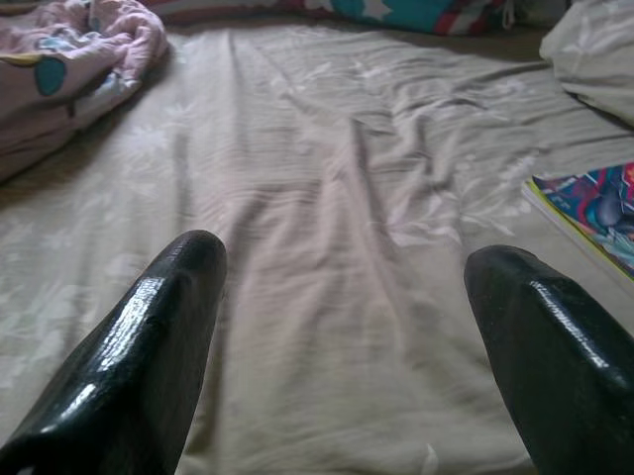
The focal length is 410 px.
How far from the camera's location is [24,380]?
0.28 metres

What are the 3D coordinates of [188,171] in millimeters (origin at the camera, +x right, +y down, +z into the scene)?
(-152, -79, 468)

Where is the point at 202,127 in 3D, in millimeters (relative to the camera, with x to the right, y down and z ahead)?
(-158, -154, 546)

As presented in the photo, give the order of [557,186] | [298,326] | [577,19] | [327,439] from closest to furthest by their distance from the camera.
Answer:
[327,439] < [298,326] < [557,186] < [577,19]

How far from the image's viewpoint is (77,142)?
53.4 centimetres

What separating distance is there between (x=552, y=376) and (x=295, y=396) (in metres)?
0.22

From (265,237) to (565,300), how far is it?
32.2cm

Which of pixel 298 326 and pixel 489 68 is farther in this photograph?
pixel 489 68

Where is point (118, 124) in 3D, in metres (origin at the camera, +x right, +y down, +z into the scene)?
(-0.286, -0.165, 0.566)

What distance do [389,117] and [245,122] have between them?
0.658 ft

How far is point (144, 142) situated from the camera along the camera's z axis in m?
0.53

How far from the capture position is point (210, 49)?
2.487 feet

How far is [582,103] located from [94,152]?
65.4 cm

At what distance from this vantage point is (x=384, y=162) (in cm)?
45.6

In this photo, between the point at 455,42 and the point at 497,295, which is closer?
the point at 497,295

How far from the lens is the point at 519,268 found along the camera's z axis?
81 millimetres

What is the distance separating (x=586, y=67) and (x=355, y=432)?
0.53 metres

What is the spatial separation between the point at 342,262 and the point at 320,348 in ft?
0.28

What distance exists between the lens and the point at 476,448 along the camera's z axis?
0.23 metres

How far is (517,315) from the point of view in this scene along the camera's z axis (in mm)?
77

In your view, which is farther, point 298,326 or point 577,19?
point 577,19

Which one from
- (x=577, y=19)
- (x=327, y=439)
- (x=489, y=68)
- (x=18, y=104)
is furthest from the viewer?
(x=489, y=68)

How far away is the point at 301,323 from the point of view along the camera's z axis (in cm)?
30.2
